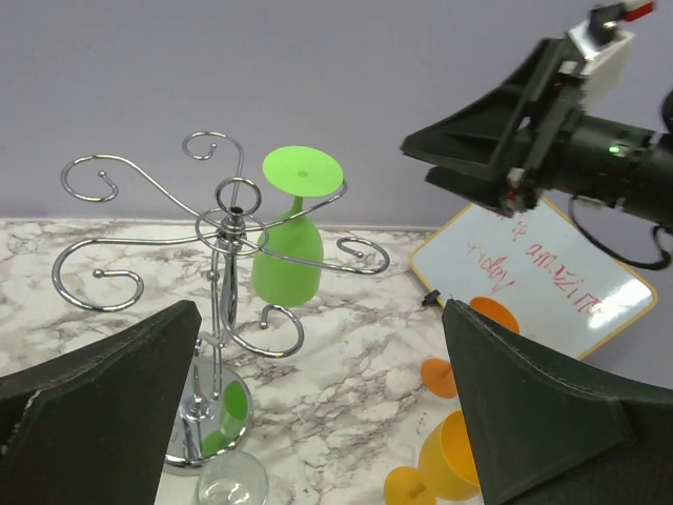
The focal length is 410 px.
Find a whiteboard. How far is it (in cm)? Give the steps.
Location: (571, 297)
Edges: (454, 219), (604, 342)
Apparent span = sqrt((604 - 454)^2 + (342 - 219)^2) = 194 px
Actual span: about 34.3 cm
Distance = focal length * actual span / apparent span = 410 * 34.3 / 194 = 72.5 cm
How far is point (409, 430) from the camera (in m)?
0.61
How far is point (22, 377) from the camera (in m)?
0.08
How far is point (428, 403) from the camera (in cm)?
65.6
